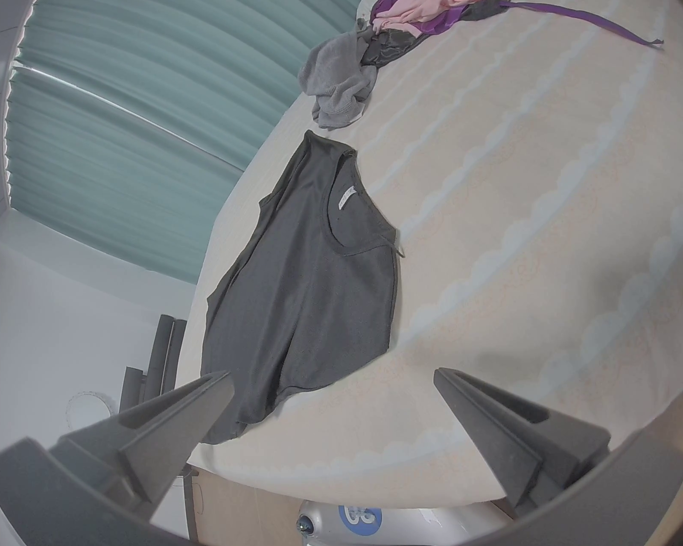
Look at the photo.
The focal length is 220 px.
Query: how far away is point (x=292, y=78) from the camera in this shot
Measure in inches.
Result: 43.6 inches.
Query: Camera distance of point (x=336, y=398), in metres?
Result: 0.182 metres.
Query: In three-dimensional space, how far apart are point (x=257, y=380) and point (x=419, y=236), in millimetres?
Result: 226 millimetres.
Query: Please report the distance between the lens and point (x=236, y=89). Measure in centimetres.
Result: 107.1 centimetres.
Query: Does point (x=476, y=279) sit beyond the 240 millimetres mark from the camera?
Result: No.
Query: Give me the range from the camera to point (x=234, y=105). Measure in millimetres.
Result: 1145 millimetres.
